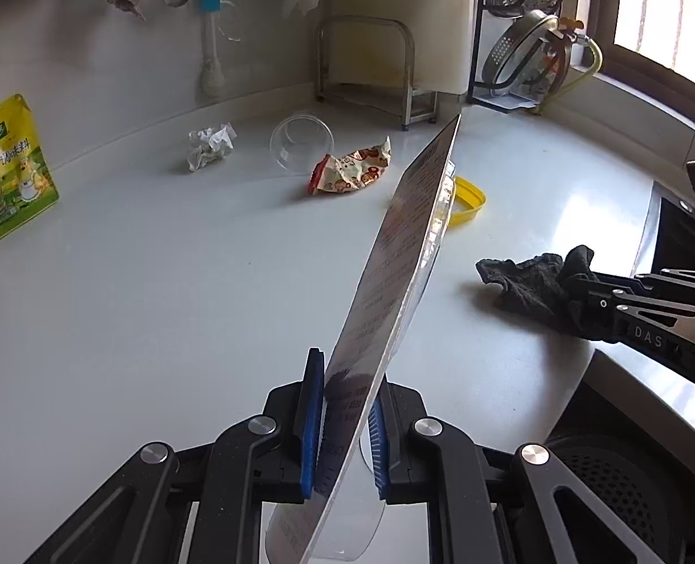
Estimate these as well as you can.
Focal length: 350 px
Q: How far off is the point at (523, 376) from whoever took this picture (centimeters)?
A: 20
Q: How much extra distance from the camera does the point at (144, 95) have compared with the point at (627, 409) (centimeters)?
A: 19
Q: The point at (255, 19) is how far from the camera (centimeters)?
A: 43
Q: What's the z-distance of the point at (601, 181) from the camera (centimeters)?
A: 42
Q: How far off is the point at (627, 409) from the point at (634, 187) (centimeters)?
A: 43
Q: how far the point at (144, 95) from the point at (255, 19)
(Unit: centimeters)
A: 21
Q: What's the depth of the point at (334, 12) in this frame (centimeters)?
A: 48
